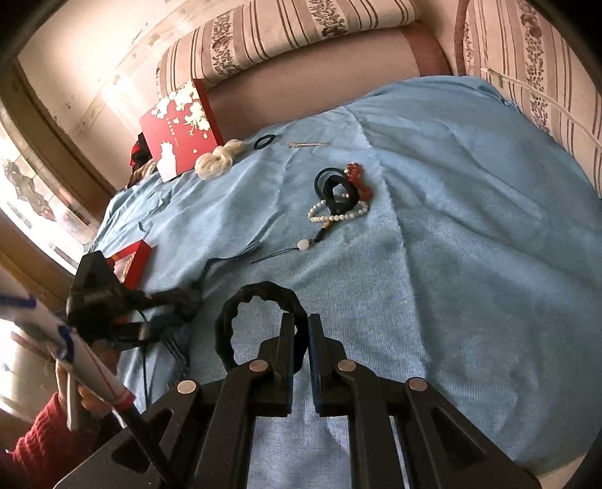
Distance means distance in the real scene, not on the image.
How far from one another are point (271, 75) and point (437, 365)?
0.643 m

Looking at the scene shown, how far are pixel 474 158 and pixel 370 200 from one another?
0.161 metres

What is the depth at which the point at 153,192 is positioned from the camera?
59.9cm

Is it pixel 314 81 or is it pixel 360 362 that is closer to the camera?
pixel 360 362

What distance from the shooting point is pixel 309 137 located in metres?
0.393

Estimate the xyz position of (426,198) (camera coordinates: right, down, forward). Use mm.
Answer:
(137, -64, 213)

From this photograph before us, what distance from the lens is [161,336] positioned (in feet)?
0.814

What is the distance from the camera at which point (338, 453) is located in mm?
120

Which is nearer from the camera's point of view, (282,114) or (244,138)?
(282,114)

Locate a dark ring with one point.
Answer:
(262,140)

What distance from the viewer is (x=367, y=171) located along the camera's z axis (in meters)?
0.270

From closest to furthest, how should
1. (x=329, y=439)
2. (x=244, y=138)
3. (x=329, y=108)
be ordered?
(x=329, y=439)
(x=329, y=108)
(x=244, y=138)

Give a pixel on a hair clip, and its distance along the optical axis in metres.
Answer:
[302,145], 0.380 metres

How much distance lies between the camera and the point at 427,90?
13.65 inches

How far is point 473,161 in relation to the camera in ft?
0.687

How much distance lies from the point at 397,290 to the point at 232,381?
0.495 feet

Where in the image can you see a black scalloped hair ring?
[240,319]

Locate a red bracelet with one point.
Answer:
(353, 171)

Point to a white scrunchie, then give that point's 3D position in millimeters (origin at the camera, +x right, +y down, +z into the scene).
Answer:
(216, 157), at (-177, -221, 450)

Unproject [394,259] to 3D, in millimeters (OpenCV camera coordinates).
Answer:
(86, 1, 193)

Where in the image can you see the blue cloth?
(452, 262)

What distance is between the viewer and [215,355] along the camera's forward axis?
8.23 inches
